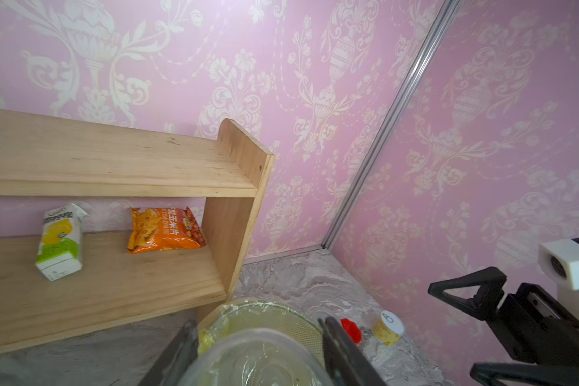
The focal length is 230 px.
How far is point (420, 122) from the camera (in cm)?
77.2
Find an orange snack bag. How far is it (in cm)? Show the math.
Pixel: (165, 229)
Endpoints: (166, 208), (166, 250)
Size in the image = 250 − 208 = 42 px
Physical size ≈ 8.7 cm
Distance from the camera = focal length × physical size / size in the image = 230 × 8.7 / 42 = 47.6 cm
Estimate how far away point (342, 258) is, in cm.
104.5
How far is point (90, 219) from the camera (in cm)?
51.9
